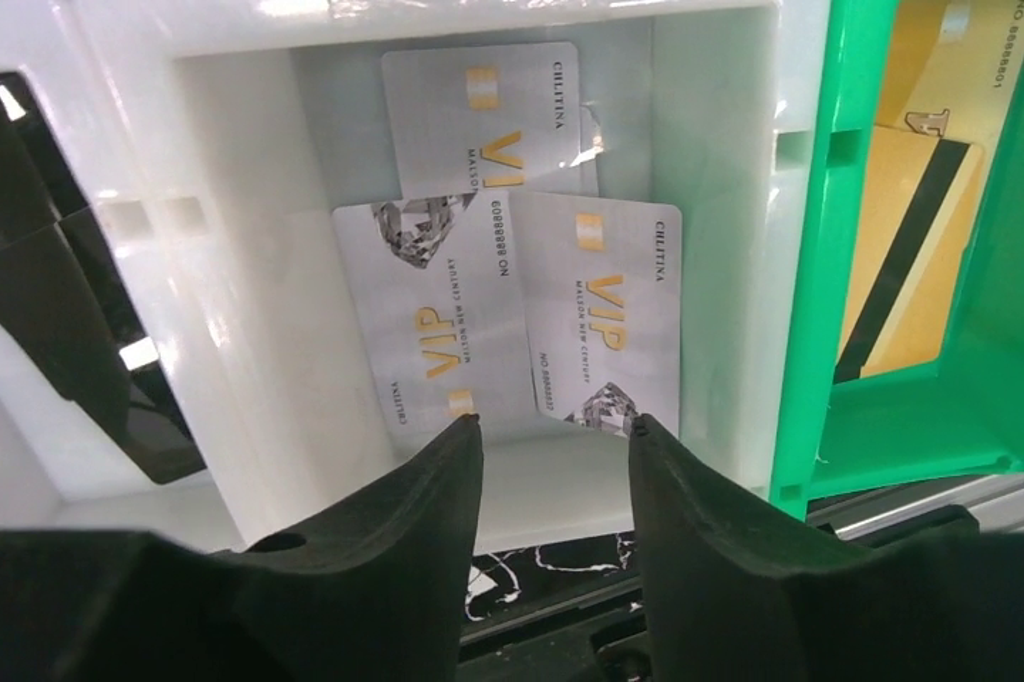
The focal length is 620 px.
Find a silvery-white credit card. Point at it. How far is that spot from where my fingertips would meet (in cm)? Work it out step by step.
Where the fingertips would meet: pixel (553, 426), depth ≈ 14.9 cm
Silvery-white credit card: pixel (482, 100), depth ≈ 17.3 cm
Forward = object depth − fingertip depth = 17.3 − 14.9 = 2.4 cm
Right of the fingertips ≈ -2.0 cm
Down from the fingertips ≈ -8.9 cm
Total distance = √(forward² + right² + down²) = √(2.4² + (-2.0)² + (-8.9)²) = 9.4 cm
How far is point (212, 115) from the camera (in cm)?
10.6
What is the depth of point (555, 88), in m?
0.176
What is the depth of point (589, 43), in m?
0.174
